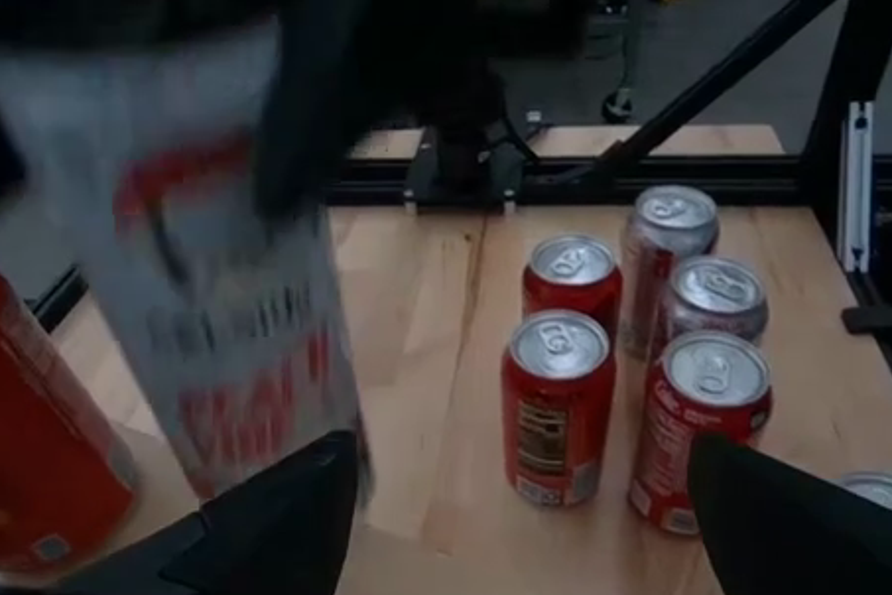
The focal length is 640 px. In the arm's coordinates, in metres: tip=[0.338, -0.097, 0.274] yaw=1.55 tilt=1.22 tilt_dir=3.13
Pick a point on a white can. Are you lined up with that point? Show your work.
White can: pixel (132, 121)
Where the gripper would land, going straight down: below the picture
Offset right in the picture ≈ -0.068 m
Offset up in the picture ≈ 0.041 m
Picture right, in the arm's axes = (cos(yaw), sin(yaw)) = (cos(1.55), sin(1.55)) = (0.021, 1.000)
Picture up, in the arm's axes = (-sin(yaw), cos(yaw)) = (-1.000, 0.021)
Move = offset right * picture right + offset up * picture up = -0.068 * (0.021, 1.000) + 0.041 * (-1.000, 0.021) = (-0.042, -0.067) m
Target = tip + move = (0.338, -0.097) + (-0.042, -0.067) = (0.296, -0.164) m
Distance to move = sqrt((-0.042)^2 + (-0.067)^2) = 0.079 m
Lined up (within 0.02 m)? 0.079 >= 0.02, so no
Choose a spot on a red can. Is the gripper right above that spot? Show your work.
Red can: pixel (556, 361)
Where the gripper would land, going straight down: below the picture
Offset right in the picture ≈ 0.030 m
Offset up in the picture ≈ 0.191 m
Picture right, in the arm's axes = (cos(yaw), sin(yaw)) = (cos(1.55), sin(1.55)) = (0.021, 1.000)
Picture up, in the arm's axes = (-sin(yaw), cos(yaw)) = (-1.000, 0.021)
Move = offset right * picture right + offset up * picture up = 0.030 * (0.021, 1.000) + 0.191 * (-1.000, 0.021) = (-0.190, 0.034) m
Target = tip + move = (0.338, -0.097) + (-0.190, 0.034) = (0.148, -0.063) m
Distance to move = sqrt((-0.190)^2 + 0.034^2) = 0.193 m
Lined up (within 0.02 m)? 0.193 >= 0.02, so no
